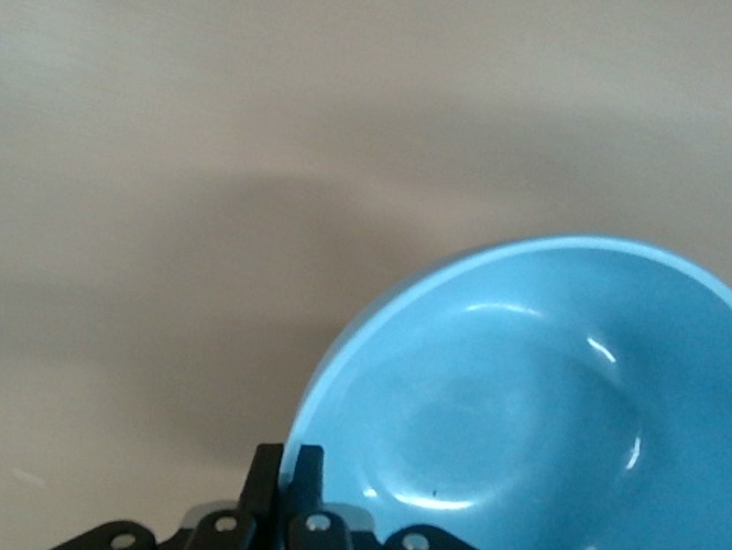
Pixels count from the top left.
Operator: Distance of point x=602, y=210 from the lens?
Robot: 264 millimetres
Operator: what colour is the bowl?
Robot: The bowl is light blue.
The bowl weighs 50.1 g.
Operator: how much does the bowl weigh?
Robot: The bowl weighs 50.1 g.
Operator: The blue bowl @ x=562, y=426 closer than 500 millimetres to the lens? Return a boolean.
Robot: true
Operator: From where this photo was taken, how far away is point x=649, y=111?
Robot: 254 millimetres
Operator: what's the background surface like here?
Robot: It's a plain, smooth beige-grey surface with soft shadows on it.
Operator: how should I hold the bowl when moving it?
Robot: Pinch it firmly by the rim and keep it level so it doesn't tip or slip.
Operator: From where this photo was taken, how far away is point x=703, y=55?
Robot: 251 millimetres
